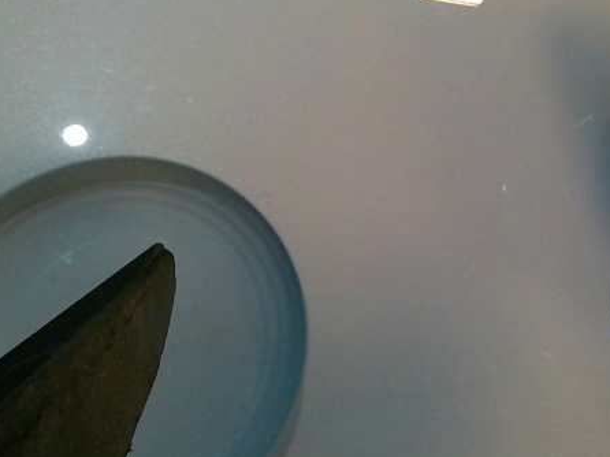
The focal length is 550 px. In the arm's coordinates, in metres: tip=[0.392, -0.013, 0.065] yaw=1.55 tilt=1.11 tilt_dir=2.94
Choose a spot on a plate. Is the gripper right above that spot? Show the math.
Plate: pixel (41, 255)
Where the gripper would land: (198, 409)
Gap right in the picture: about -0.097 m
Gap up in the picture: about 0.073 m
Picture right, in the arm's axes = (cos(yaw), sin(yaw)) = (cos(1.55), sin(1.55)) = (0.021, 1.000)
Picture up, in the arm's axes = (-sin(yaw), cos(yaw)) = (-1.000, 0.021)
Move = gap right * picture right + gap up * picture up = -0.097 * (0.021, 1.000) + 0.073 * (-1.000, 0.021) = (-0.075, -0.095) m
Goal = tip + move = (0.392, -0.013) + (-0.075, -0.095) = (0.317, -0.108) m
Length of the move = sqrt((-0.075)^2 + (-0.095)^2) = 0.121 m
Lined up (within 0.02 m)? 0.121 >= 0.02, so no
